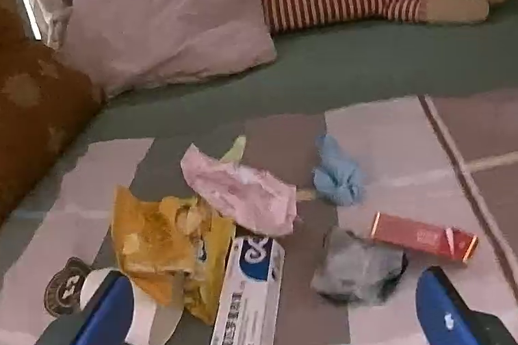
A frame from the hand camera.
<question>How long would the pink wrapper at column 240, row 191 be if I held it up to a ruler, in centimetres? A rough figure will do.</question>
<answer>It's 12 cm long.</answer>
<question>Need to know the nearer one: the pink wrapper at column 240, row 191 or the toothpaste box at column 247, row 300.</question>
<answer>the toothpaste box</answer>
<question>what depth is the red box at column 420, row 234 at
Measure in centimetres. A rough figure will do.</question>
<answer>It's 33 cm away.</answer>
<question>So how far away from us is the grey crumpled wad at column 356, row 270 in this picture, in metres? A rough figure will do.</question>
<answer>I'd estimate 0.33 m.</answer>
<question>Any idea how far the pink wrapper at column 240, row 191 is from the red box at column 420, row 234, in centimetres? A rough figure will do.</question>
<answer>roughly 18 cm</answer>
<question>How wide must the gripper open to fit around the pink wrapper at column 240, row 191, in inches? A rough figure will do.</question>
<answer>2 in or so.</answer>
